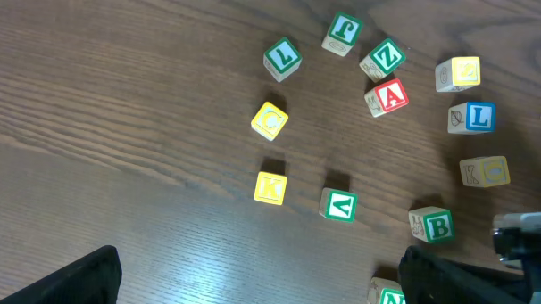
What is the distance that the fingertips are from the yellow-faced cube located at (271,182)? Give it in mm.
about 208 mm
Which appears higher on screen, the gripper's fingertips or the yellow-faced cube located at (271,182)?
the yellow-faced cube located at (271,182)
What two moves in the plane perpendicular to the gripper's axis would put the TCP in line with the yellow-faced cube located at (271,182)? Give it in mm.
15 mm right; 81 mm down
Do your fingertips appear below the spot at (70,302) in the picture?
no
